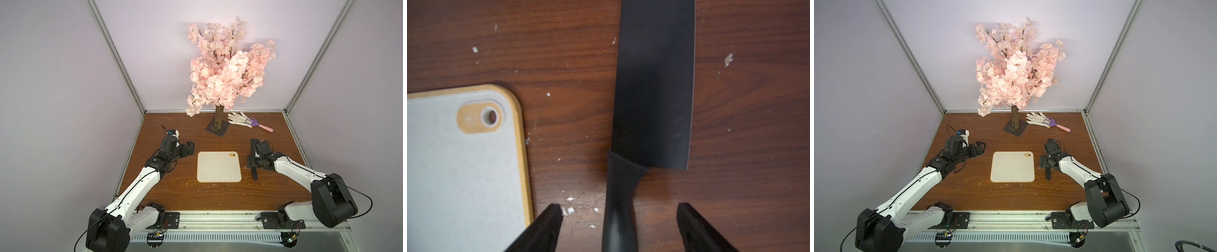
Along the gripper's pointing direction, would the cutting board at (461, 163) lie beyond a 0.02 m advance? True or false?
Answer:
True
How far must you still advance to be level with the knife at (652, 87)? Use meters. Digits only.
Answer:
0.064
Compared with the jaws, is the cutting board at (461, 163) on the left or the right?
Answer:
left
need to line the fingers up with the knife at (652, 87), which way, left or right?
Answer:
right
